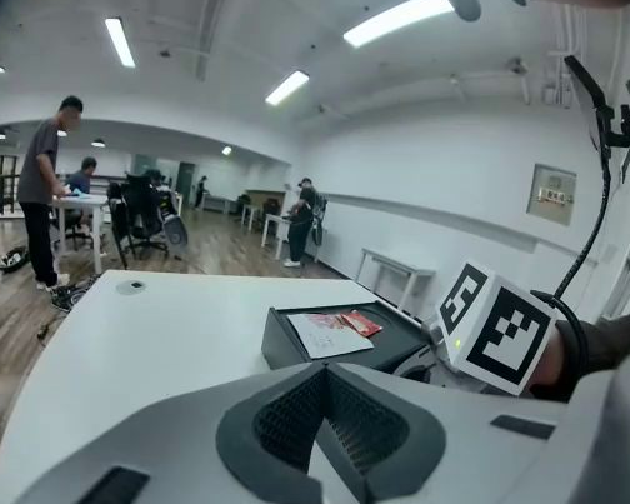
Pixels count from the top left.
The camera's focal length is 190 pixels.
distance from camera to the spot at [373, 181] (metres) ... 2.87
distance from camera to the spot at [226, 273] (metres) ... 2.33
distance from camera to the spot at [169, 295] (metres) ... 0.33
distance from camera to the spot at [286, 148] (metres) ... 4.37
